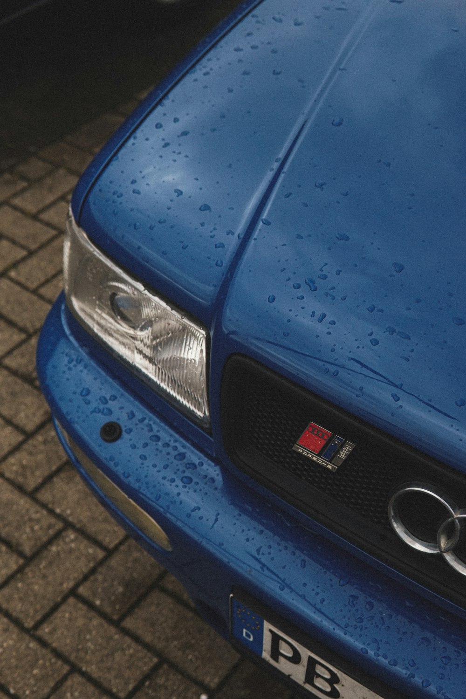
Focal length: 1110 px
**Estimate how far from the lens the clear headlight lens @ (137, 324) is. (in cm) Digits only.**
150

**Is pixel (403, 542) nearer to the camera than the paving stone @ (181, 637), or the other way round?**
pixel (403, 542)

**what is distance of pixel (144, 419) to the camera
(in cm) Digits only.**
151

